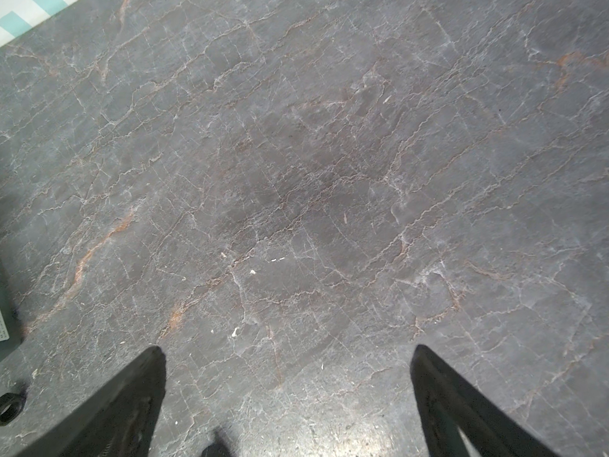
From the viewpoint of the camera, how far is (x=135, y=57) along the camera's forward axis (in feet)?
0.845

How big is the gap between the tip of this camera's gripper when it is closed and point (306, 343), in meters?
0.109

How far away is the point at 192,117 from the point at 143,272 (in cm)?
14.4

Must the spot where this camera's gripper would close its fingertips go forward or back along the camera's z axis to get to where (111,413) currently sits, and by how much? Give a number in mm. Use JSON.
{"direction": "back", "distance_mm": 31}

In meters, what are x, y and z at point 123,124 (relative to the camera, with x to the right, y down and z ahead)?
(-0.187, -0.101, 0.248)

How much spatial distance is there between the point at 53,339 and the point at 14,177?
17.6cm

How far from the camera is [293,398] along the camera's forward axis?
195 millimetres

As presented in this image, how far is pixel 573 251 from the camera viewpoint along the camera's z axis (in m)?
0.186

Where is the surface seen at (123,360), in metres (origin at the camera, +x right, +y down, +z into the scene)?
(-0.159, 0.108, 0.217)

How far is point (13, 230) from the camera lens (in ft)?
0.822

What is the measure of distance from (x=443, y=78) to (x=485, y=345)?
19.0cm

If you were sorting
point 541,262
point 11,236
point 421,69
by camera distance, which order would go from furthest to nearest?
1. point 11,236
2. point 421,69
3. point 541,262

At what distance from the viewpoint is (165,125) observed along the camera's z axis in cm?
24.1

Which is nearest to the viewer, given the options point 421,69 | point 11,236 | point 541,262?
point 541,262

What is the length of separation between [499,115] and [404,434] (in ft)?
0.746

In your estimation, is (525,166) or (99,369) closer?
(525,166)

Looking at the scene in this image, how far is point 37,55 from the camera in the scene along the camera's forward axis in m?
0.279

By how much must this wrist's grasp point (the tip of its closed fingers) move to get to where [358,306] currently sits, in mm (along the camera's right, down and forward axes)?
(47, 8, 102)

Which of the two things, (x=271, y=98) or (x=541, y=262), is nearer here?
(x=541, y=262)

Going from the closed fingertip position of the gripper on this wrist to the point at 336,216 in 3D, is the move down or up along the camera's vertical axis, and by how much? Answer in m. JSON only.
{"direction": "up", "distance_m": 0.057}

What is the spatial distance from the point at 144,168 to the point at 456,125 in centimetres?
27.8

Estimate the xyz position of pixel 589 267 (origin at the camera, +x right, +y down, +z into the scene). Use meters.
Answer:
(0.187, 0.024, 0.183)

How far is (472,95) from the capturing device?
0.207 m

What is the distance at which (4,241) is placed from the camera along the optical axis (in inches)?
9.85

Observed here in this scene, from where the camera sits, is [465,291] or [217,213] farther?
[217,213]

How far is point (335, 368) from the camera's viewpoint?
0.638ft

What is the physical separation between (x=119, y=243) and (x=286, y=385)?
0.192 meters
